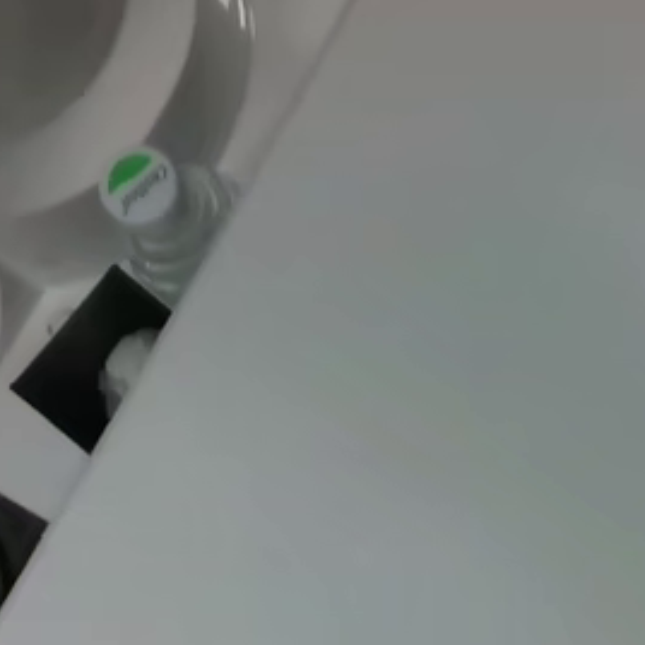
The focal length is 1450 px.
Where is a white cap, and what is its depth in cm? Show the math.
Position in the image: (140, 186)
Endpoints: (112, 216), (166, 161)
Apparent size = √((166 − 112)² + (216 − 161)²) = 77 px
Actual size ≈ 3.0 cm
Distance = focal length × actual size ÷ apparent size = 1450 × 3.0 ÷ 77 = 56.5 cm
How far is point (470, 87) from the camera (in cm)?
21.6
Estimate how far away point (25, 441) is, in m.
0.738
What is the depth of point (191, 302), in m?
0.217
